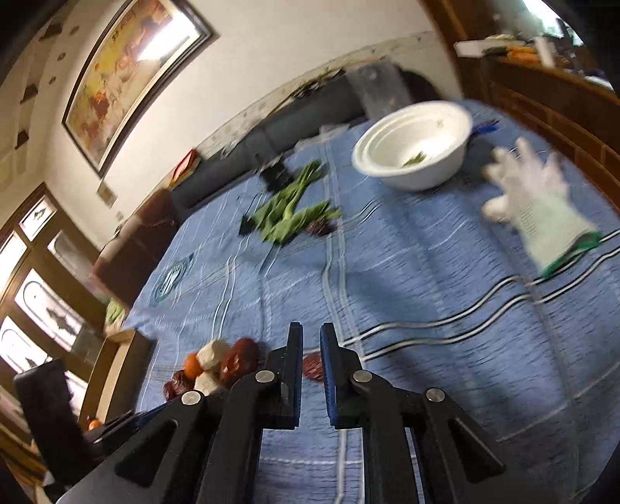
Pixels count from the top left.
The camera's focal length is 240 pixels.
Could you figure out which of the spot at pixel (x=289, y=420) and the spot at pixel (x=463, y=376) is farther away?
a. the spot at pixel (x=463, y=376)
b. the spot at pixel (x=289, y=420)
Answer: a
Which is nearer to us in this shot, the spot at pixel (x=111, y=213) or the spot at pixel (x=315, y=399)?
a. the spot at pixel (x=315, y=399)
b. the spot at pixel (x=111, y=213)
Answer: a
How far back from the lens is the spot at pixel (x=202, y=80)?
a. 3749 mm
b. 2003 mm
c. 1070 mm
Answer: c
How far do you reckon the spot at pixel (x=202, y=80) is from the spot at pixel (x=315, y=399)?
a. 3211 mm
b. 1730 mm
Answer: b
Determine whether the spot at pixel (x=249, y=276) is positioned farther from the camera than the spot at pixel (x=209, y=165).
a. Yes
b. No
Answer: b
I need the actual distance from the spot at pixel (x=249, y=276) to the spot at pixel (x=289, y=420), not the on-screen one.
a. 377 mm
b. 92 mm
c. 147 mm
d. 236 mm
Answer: d
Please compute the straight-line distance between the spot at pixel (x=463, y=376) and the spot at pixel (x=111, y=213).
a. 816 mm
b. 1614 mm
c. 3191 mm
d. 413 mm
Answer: c
